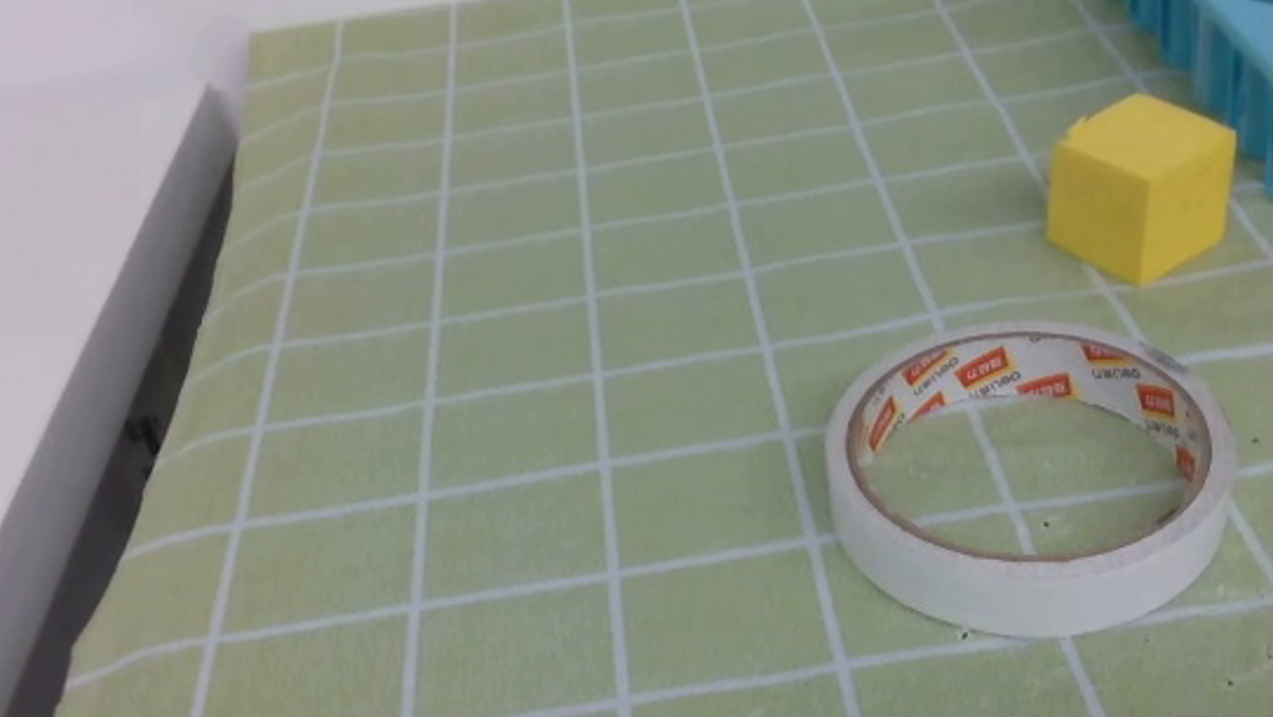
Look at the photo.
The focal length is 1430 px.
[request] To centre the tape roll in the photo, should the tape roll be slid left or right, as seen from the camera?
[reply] left
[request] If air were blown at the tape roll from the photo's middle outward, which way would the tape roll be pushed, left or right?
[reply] right
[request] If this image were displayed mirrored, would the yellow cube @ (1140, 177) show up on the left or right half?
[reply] left
